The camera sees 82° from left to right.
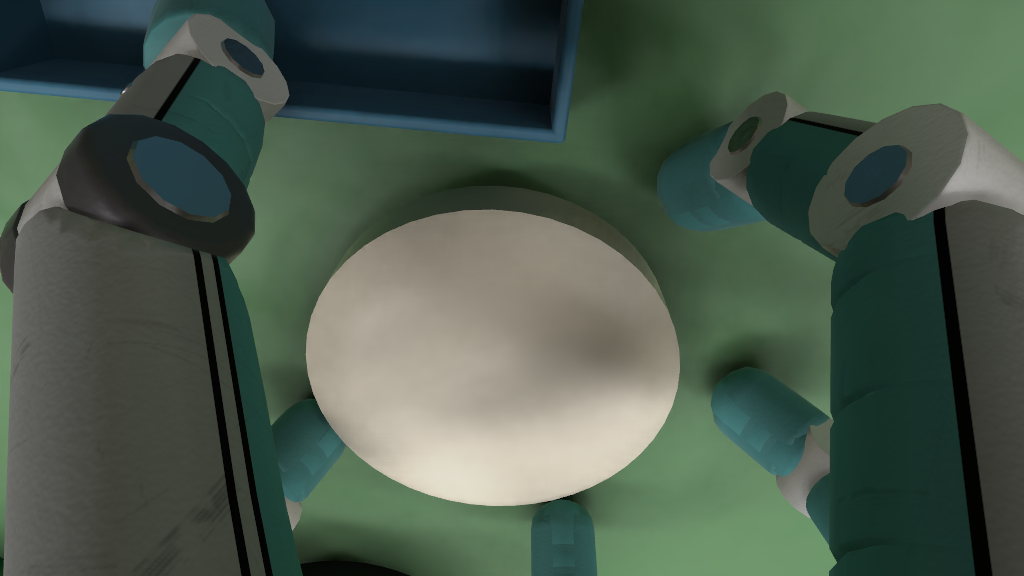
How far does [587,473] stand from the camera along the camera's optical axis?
14.4 centimetres

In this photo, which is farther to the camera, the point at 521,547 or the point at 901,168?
the point at 521,547

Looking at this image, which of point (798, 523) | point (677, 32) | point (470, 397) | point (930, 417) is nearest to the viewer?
point (930, 417)

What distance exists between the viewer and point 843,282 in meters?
0.06

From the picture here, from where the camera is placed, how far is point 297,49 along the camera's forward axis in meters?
0.11

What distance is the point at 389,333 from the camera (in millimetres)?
123

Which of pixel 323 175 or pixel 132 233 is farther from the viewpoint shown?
pixel 323 175

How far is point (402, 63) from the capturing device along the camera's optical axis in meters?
0.11

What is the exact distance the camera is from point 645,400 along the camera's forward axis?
5.20 inches

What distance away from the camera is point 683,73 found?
0.11m

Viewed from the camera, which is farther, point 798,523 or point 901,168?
point 798,523

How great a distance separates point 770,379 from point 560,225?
6.5cm

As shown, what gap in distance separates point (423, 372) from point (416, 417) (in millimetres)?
13

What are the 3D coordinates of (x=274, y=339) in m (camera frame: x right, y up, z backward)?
(-0.060, -0.013, -0.150)

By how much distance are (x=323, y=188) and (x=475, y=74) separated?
0.04 m

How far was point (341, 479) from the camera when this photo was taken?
17.5 centimetres

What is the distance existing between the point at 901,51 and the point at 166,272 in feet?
0.41

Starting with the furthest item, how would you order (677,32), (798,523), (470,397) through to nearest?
(798,523) > (470,397) > (677,32)

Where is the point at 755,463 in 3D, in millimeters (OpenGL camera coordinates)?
(68, -49, -166)

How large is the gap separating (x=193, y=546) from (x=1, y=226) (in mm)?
138

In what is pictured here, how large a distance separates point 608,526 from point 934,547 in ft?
0.50

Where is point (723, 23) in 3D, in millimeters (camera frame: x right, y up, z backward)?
(39, 49, -109)

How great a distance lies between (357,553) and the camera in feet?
0.63
